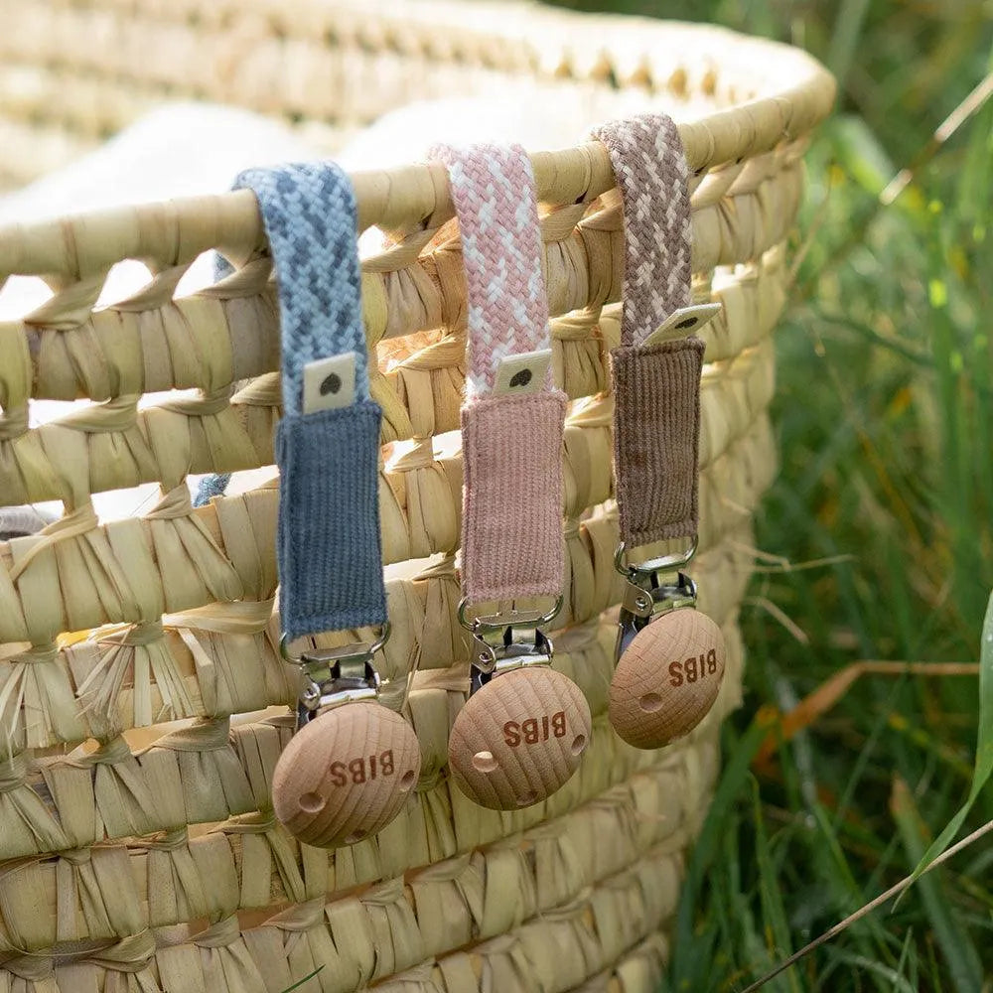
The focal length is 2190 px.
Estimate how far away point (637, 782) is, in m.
0.63
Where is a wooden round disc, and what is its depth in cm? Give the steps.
Pixel: (346, 775)
Edge pixels: (286, 826), (405, 721)
Size in the image = √((405 − 286)² + (826 − 721)²) = 159 px
Physical size ≈ 3.7 cm
Depth = focal length × physical size / size in the image = 2190 × 3.7 / 159 = 51.0 cm
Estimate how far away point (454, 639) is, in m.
0.55
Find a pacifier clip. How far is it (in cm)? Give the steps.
Pixel: (330, 519)
Edge pixels: (310, 167), (350, 842)
Size in the image = √((350 − 310)² + (842 − 167)²) = 676 px
Physical size ≈ 15.6 cm
Depth = focal length × physical size / size in the image = 2190 × 15.6 / 676 = 50.5 cm
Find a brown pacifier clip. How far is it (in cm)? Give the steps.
Pixel: (655, 447)
Edge pixels: (650, 119), (660, 745)
Size in the image = √((660 − 650)² + (745 − 119)²) = 626 px
Physical size ≈ 16.0 cm
Depth = focal length × physical size / size in the image = 2190 × 16.0 / 626 = 56.0 cm
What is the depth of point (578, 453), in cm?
56.8
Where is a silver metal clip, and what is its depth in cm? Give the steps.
Pixel: (651, 592)
Edge pixels: (614, 657), (694, 537)
Size in the image = √((694 − 614)² + (657 − 537)²) = 144 px
Physical size ≈ 3.8 cm
Depth = focal length × physical size / size in the image = 2190 × 3.8 / 144 = 57.8 cm
